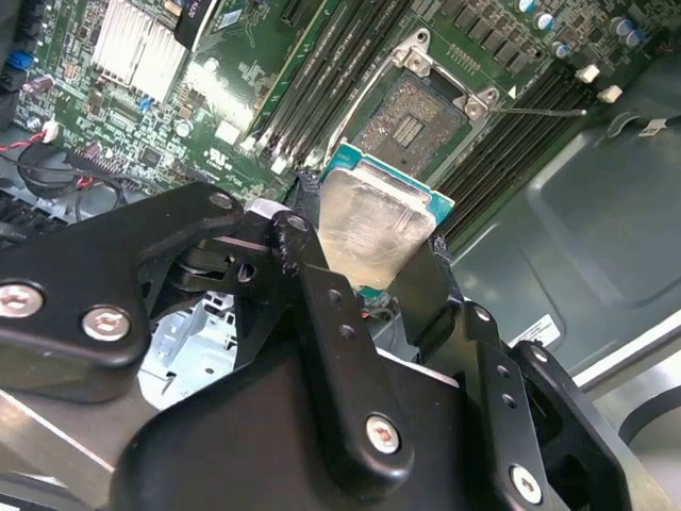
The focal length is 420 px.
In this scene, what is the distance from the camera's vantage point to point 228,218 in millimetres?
100

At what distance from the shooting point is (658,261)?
187 mm

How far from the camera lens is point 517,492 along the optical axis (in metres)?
0.064

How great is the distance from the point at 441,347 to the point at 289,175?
203 mm

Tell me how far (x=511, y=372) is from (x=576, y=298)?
14.5 centimetres

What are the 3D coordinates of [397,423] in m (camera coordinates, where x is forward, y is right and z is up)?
(0.065, 0.009, -0.026)

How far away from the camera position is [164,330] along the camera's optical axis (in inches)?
12.10

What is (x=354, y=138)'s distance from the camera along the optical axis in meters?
0.272

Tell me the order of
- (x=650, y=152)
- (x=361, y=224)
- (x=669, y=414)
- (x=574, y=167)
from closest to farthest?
(x=361, y=224), (x=650, y=152), (x=574, y=167), (x=669, y=414)

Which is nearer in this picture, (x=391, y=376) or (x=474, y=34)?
(x=391, y=376)

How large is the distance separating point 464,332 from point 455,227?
0.695 ft

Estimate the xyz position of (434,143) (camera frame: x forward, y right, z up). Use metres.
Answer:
(0.272, 0.062, 0.071)

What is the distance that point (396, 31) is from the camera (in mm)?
238

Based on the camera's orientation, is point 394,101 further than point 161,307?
Yes

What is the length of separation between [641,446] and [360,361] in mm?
351

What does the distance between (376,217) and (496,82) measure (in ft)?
0.537

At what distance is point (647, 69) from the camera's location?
9.68 inches

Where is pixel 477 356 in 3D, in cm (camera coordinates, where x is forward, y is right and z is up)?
(9.5, 3.1, -2.3)

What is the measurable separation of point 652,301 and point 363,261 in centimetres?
12.8

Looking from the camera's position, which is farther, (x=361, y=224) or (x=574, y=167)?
(x=574, y=167)

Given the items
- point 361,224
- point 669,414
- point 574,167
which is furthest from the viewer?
point 669,414

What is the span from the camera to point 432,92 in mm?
253

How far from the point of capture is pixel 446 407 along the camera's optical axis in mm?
83
